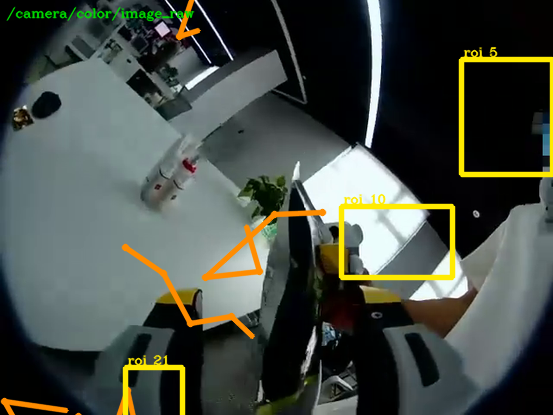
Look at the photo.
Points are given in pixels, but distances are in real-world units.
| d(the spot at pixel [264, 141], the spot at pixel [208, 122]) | 1.09 m |
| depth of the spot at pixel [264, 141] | 3.21 m |
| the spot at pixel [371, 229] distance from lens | 2.35 m |
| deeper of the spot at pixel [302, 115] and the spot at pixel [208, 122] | The spot at pixel [302, 115] |
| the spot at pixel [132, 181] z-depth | 0.33 m |
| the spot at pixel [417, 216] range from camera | 2.19 m |
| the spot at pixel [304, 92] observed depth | 2.95 m |
